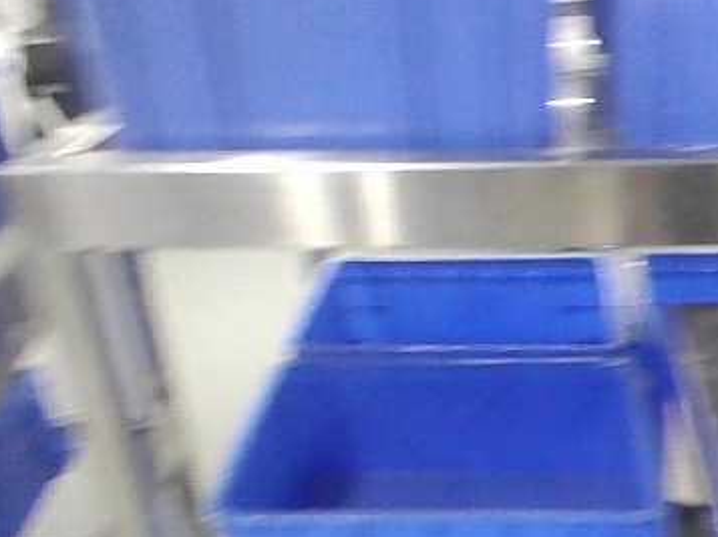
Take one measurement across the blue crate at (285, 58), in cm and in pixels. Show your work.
Physical span ≈ 27.9 cm
Endpoints: (79, 58), (546, 58)
Span in pixels = 546 - 79 = 467 px
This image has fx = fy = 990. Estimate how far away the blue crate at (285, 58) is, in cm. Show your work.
Depth = focal length × physical span / span in pixels = 990 × 27.9 / 467 = 59.1 cm
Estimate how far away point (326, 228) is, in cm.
57.6
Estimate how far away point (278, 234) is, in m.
0.57
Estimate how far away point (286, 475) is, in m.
1.09
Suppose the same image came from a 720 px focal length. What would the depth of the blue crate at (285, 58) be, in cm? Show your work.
Depth = focal length × physical span / span in pixels = 720 × 27.9 / 467 = 43.0 cm
